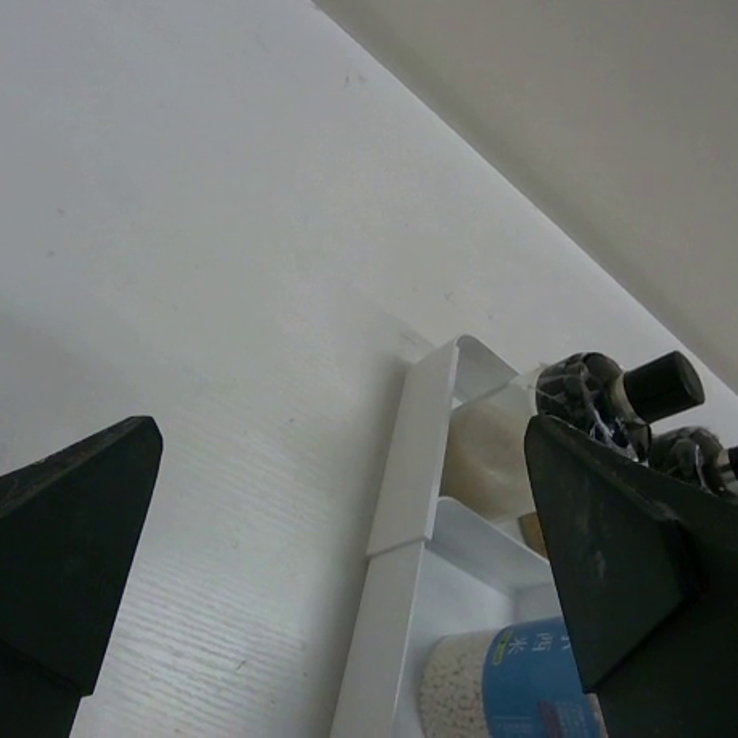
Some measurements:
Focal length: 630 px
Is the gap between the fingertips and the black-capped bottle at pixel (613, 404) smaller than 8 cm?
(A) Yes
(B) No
(B)
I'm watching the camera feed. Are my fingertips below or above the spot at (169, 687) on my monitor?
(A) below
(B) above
(B)
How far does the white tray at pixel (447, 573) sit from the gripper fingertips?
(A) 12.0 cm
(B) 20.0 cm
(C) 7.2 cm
(B)
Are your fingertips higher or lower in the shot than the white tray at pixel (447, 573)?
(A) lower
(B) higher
(B)
